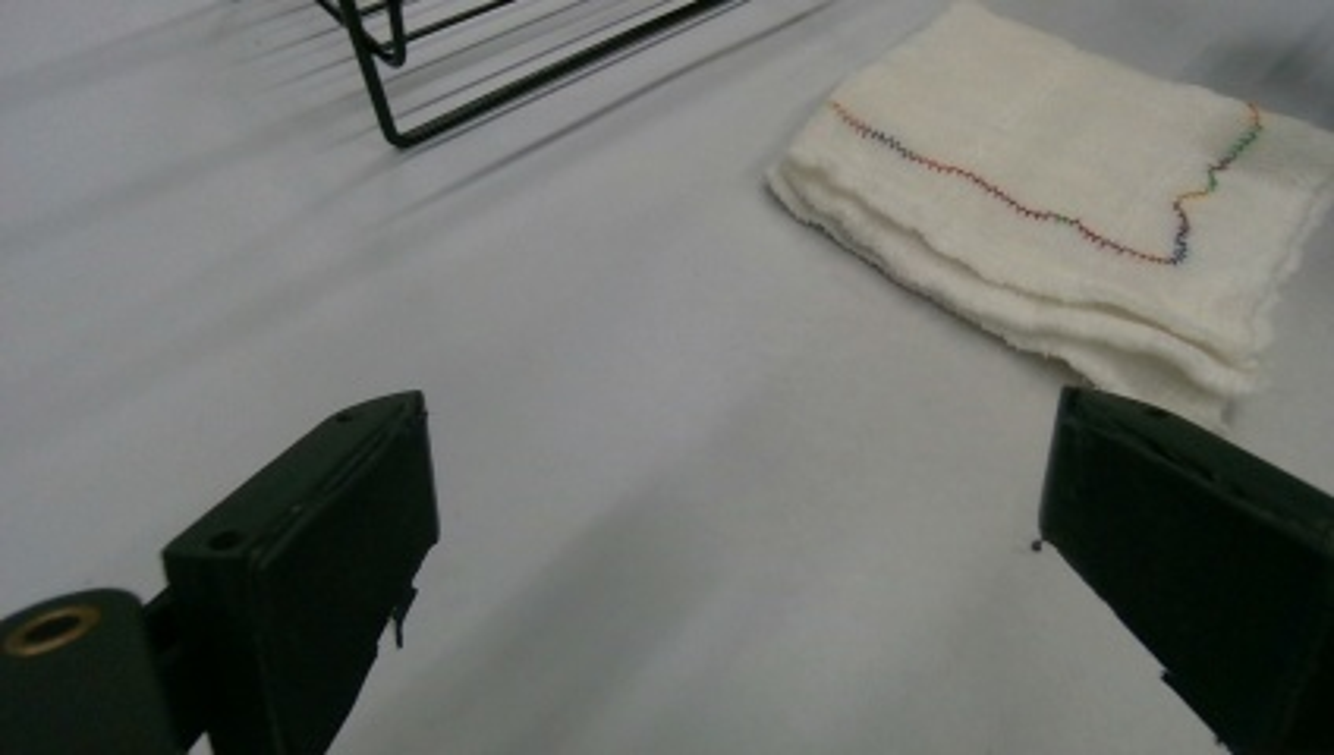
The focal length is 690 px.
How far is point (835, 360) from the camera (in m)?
0.181
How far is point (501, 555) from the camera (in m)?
0.146
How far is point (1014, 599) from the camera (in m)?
0.150
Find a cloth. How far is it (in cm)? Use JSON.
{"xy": [1071, 202], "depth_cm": 20.0}
